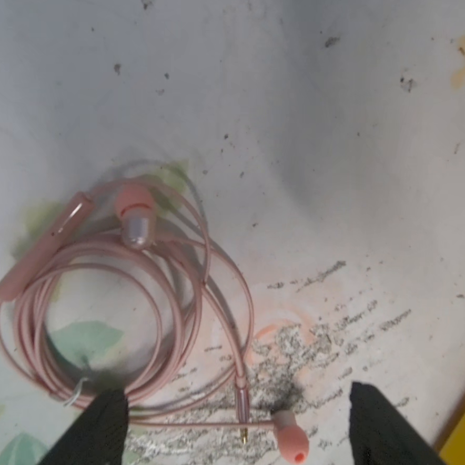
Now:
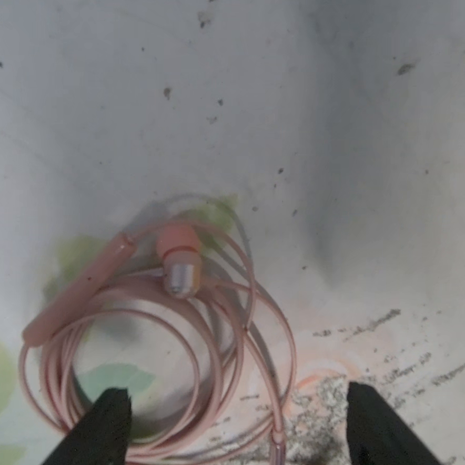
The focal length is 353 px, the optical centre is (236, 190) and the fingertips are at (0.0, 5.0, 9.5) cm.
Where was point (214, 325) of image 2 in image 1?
[175, 280]
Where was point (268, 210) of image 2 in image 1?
[217, 173]
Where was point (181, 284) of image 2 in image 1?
[137, 235]
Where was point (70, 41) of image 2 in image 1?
[25, 24]
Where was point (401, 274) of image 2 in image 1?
[344, 229]
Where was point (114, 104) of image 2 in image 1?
[69, 79]
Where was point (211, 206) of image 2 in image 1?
[165, 170]
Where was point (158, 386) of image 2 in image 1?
[126, 341]
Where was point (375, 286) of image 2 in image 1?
[321, 240]
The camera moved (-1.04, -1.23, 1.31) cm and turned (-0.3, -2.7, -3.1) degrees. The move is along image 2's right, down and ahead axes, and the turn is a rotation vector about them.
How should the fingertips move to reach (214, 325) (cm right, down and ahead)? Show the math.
Match in image 1: (175, 280)
Lens distortion: small
With the camera's turn undone = (175, 280) rotated by (0.3, 2.7, 3.1) degrees = (187, 274)
Parallax in y = 274 - 325 = -51 px
Pixels from centre = 274 - 190 = 84 px
Depth = (focal length * move down - pixels from centre * move ahead) / parallax = (353 * (-1.23) - 84 * 1.31) / (-51) = (-434.19 - 110.04) / (-51) = -544.23 / (-51) = 10.7 cm
Right of the camera ≈ -0.7 cm
Down from the camera ≈ 3.8 cm
Offset = (right, down, depth) - fingertips = (-0.7, 3.8, 10.7) - (0.0, 5.0, 9.5) = (-0.7, -1.2, 1.2) cm
Between the fingers? no
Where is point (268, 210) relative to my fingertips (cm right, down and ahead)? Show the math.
Match in image 1: (217, 173)
Lens distortion: small
With the camera's turn undone = (217, 173) rotated by (0.3, 2.7, 3.1) degrees = (235, 171)
Parallax in y = 171 - 210 = -39 px
Pixels from centre = 171 - 190 = -19 px
Depth = (focal length * move down - pixels from centre * move ahead) / parallax = (353 * (-1.23) - (-19) * 1.31) / (-39) = (-434.19 - (-24.89)) / (-39) = -409.3 / (-39) = 10.5 cm
Right of the camera = (x - centre x) * depth / focal length = (268 - 236) * 10.5 / 353 = 1.0 cm
Down from the camera = (y - centre y) * depth / focal length = (210 - 190) * 10.5 / 353 = 0.6 cm
Offset = (right, down, depth) - fingertips = (1.0, 0.6, 10.5) - (0.0, 5.0, 9.5) = (1.0, -4.4, 1.0) cm
Between the fingers? no
